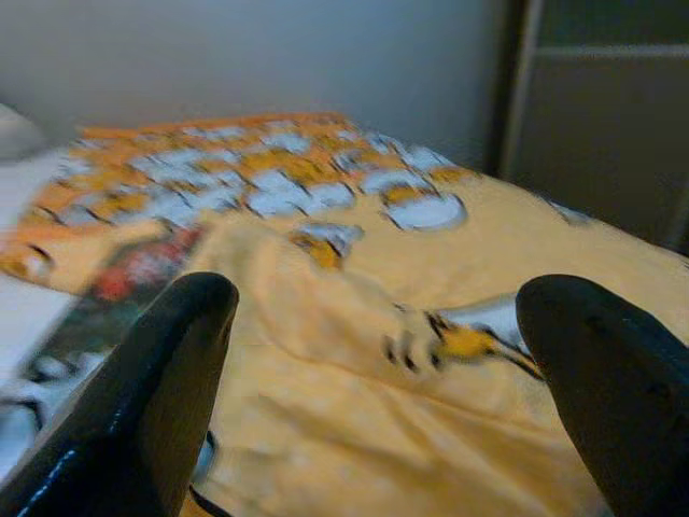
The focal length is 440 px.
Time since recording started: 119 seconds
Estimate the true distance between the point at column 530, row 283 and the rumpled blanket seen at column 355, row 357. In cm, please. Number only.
24.0
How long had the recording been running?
119 seconds
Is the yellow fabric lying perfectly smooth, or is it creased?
It is creased and rumpled, especially toward the front.
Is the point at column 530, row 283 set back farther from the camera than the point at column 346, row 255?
No
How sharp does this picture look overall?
Rather blurry and soft
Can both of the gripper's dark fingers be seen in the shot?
Yes, one shows on the left and one on the right.
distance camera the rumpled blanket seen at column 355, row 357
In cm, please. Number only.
33.0
